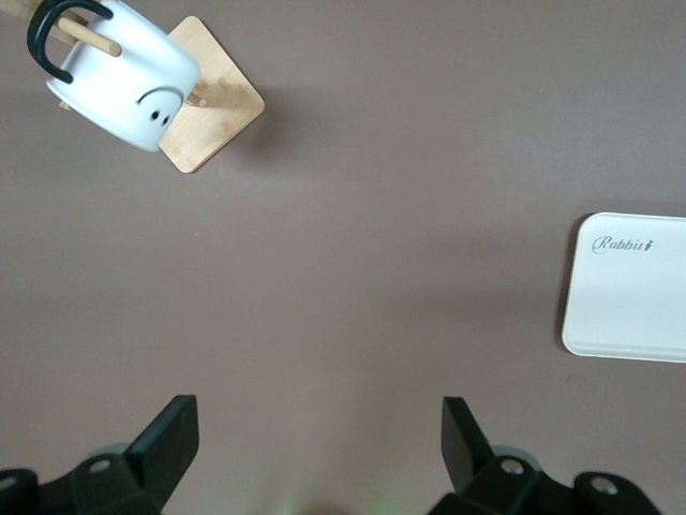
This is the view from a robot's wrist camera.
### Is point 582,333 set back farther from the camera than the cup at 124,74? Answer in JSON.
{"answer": true}

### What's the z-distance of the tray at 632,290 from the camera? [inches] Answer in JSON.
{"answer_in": 24.5}

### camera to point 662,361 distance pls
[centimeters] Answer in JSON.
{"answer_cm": 64.2}

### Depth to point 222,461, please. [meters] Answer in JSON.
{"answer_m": 0.694}

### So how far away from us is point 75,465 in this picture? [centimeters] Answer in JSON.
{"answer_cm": 70.3}

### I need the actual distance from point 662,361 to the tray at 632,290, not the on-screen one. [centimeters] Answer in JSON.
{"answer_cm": 12.9}

